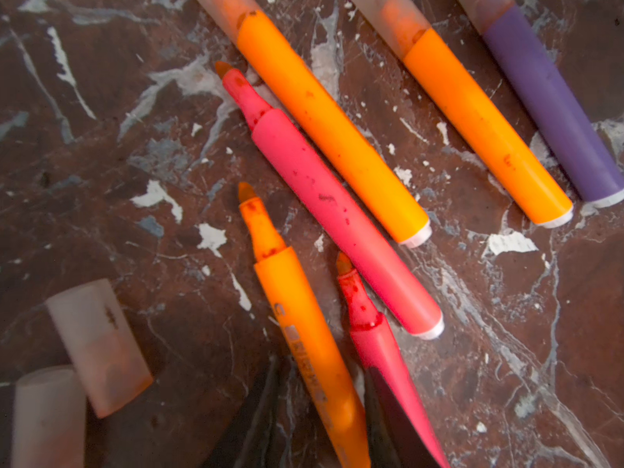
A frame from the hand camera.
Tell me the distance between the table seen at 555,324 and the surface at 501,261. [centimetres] 4.1
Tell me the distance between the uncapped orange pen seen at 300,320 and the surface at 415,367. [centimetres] 5.9
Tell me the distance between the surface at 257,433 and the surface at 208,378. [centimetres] 3.4
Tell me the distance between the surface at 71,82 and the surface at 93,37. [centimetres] 1.7
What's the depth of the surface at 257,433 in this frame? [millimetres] 70
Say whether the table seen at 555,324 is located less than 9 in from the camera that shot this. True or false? True.
